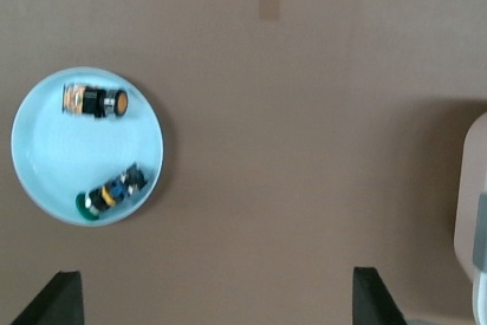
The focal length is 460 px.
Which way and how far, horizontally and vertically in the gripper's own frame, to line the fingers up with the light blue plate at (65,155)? 8.4 in to the left, 1.4 in down
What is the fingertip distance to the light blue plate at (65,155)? about 17.6 in
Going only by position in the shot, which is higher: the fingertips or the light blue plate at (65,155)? the light blue plate at (65,155)
